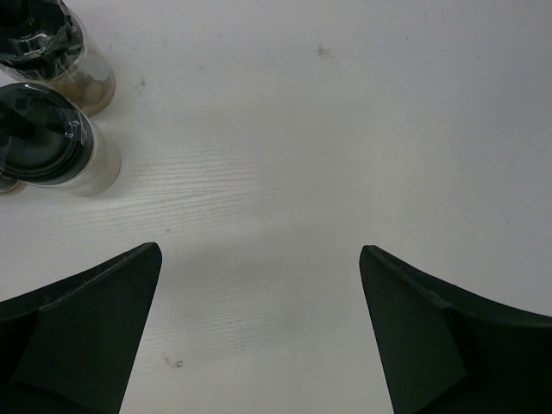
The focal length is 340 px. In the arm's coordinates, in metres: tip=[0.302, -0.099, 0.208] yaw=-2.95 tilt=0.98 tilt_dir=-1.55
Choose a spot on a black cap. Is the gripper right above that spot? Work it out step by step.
Black cap: pixel (47, 142)
Going straight down, the gripper lands at: (220, 242)
Error right in the image ≈ -0.118 m
Error up in the image ≈ 0.064 m
Image right, in the arm's axes = (cos(yaw), sin(yaw)) = (cos(-2.95), sin(-2.95)) = (-0.982, -0.190)
Image up, in the arm's axes = (-sin(yaw), cos(yaw)) = (0.190, -0.982)
Move = error right * image right + error up * image up = -0.118 * (-0.982, -0.190) + 0.064 * (0.190, -0.982) = (0.128, -0.040) m
Target = tip + move = (0.302, -0.099) + (0.128, -0.040) = (0.430, -0.139) m
Length of the move = sqrt(0.128^2 + (-0.040)^2) = 0.134 m
Lined up (within 0.02 m)? 0.134 >= 0.02, so no
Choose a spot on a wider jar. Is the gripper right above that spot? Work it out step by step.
Wider jar: pixel (47, 47)
Going straight down, the gripper lands at: (220, 242)
Error right in the image ≈ -0.122 m
Error up in the image ≈ 0.124 m
Image right, in the arm's axes = (cos(yaw), sin(yaw)) = (cos(-2.95), sin(-2.95)) = (-0.982, -0.190)
Image up, in the arm's axes = (-sin(yaw), cos(yaw)) = (0.190, -0.982)
Move = error right * image right + error up * image up = -0.122 * (-0.982, -0.190) + 0.124 * (0.190, -0.982) = (0.143, -0.099) m
Target = tip + move = (0.302, -0.099) + (0.143, -0.099) = (0.445, -0.198) m
Length of the move = sqrt(0.143^2 + (-0.099)^2) = 0.174 m
Lined up (within 0.02 m)? 0.174 >= 0.02, so no
